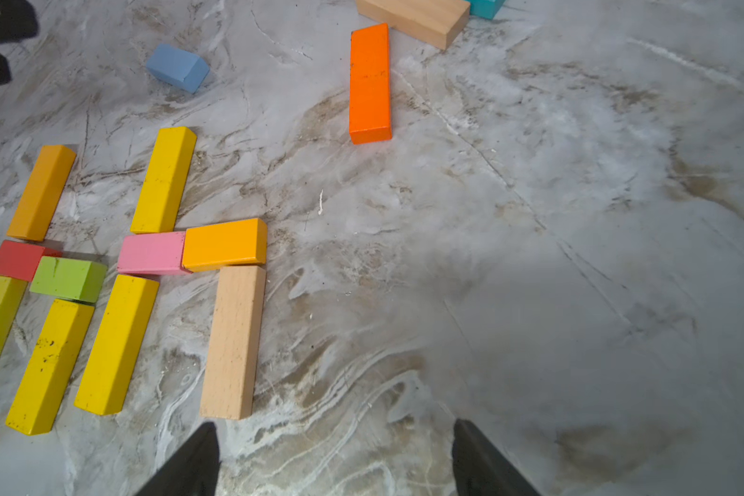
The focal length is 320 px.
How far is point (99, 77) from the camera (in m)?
0.350
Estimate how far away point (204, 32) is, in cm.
32.0
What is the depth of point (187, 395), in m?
0.218
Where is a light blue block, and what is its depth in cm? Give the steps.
Position in the image: (171, 65)
Endpoints: (170, 83), (184, 51)
Span in pixels = √((184 - 170)² + (83 - 51)²) = 35 px
Physical span ≈ 3.2 cm
Depth = focal length × physical span / span in pixels = 320 × 3.2 / 35 = 29.3 cm
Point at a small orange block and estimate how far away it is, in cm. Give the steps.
Position in the image: (370, 59)
Endpoints: (367, 27), (370, 142)
Span in pixels = √((370 - 367)² + (142 - 27)²) = 115 px
Physical span ≈ 9.0 cm
Depth = focal length × physical span / span in pixels = 320 × 9.0 / 115 = 25.0 cm
